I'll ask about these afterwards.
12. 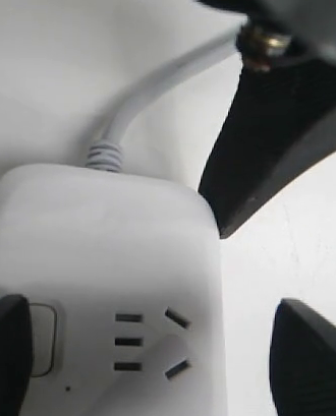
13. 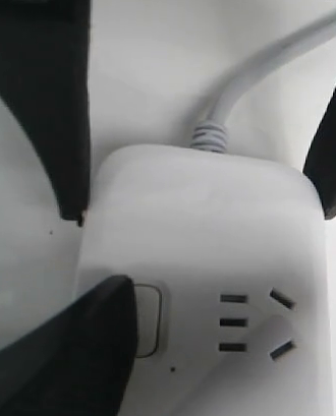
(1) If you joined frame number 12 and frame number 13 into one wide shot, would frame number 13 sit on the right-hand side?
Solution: no
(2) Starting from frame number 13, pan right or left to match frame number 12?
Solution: right
